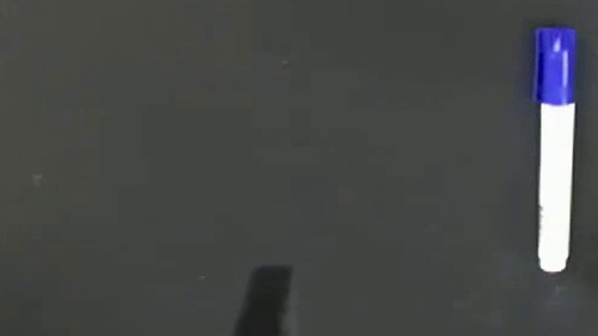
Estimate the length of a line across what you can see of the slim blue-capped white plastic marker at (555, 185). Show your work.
Real span ≈ 13.3 cm
Opposite edges: (555, 26), (555, 272)
Span in the image = 272 − 26 = 246 px
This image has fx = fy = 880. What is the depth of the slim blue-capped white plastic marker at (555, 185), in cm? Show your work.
Distance from the camera = focal length × real span / span in the image = 880 × 13.3 / 246 = 47.6 cm
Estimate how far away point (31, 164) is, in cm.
50.7
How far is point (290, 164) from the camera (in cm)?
48.2
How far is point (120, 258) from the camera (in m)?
0.525
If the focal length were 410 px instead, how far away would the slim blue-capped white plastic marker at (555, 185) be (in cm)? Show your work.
Distance from the camera = focal length × real span / span in the image = 410 × 13.3 / 246 = 22.2 cm
